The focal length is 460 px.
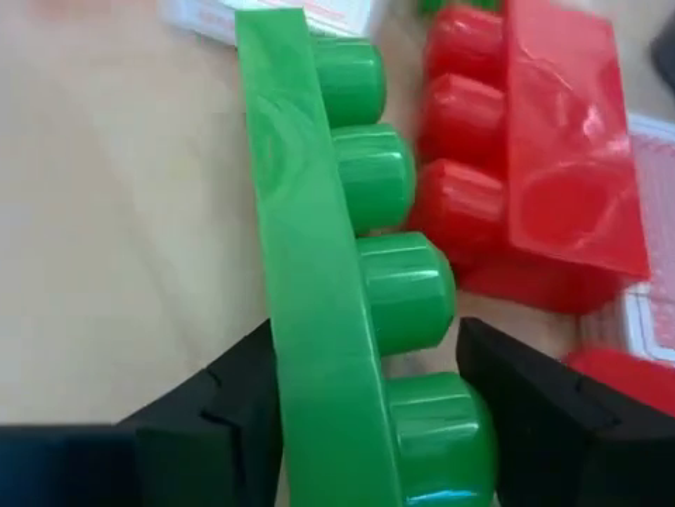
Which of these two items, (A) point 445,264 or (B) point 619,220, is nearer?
(A) point 445,264

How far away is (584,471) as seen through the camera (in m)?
0.06

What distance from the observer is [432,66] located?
149mm

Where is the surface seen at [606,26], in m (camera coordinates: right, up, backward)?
(0.089, 0.075, -0.150)

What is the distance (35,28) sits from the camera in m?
0.14

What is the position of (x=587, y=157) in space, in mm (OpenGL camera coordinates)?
(69, 27, -127)

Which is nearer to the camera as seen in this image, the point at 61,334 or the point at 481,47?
the point at 61,334

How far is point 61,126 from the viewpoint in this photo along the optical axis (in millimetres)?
131

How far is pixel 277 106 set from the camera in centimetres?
10.4

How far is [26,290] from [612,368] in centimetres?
14.1

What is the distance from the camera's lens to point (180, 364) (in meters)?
0.11

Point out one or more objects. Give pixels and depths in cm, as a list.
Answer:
- red brick (519, 169): 12.1 cm
- long green brick (350, 268): 8.8 cm

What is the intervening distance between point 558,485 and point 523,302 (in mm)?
75

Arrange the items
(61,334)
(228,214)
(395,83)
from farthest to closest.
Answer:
1. (395,83)
2. (228,214)
3. (61,334)

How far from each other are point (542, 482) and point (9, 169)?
0.470 ft

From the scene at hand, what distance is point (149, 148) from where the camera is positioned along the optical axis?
0.13 metres

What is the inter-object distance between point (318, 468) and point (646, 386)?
0.264ft

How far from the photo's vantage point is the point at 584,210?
12.0cm
